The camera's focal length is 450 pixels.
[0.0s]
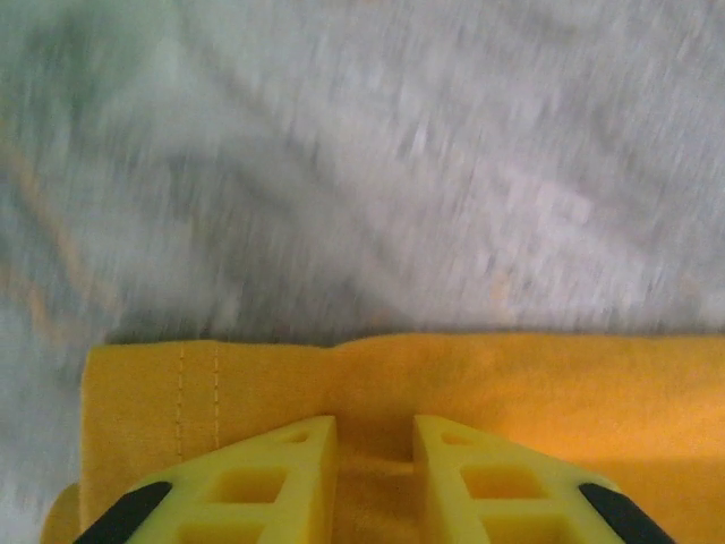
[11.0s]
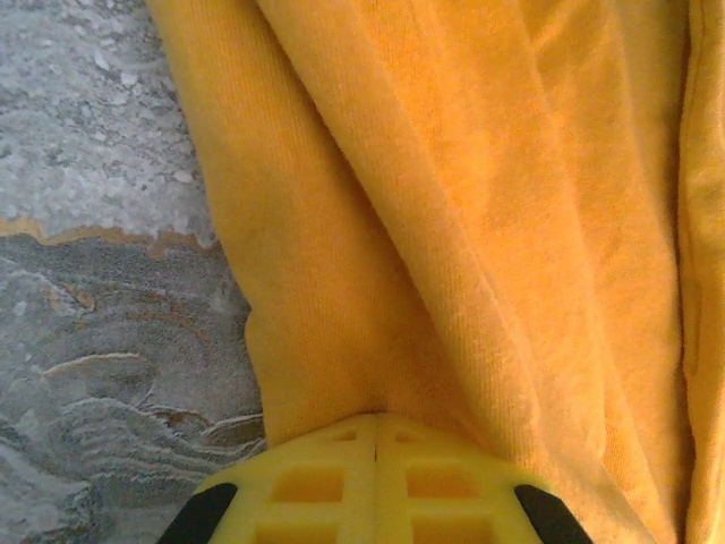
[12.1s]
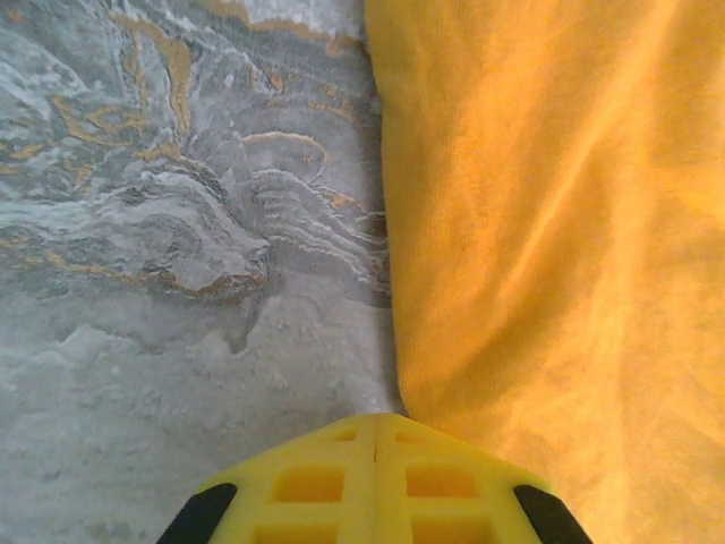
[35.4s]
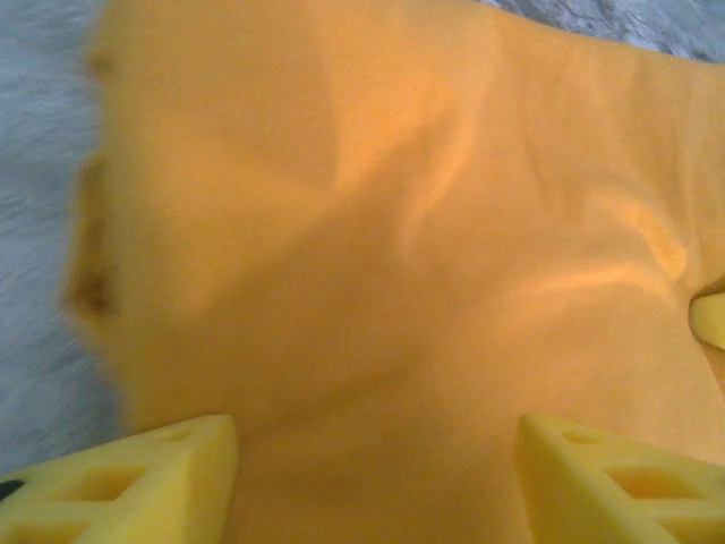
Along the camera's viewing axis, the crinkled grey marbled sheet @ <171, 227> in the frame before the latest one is 8.4cm out.
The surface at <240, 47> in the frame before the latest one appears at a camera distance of 8.4cm.
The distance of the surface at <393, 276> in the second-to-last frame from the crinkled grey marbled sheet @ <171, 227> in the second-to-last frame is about 4.5cm.
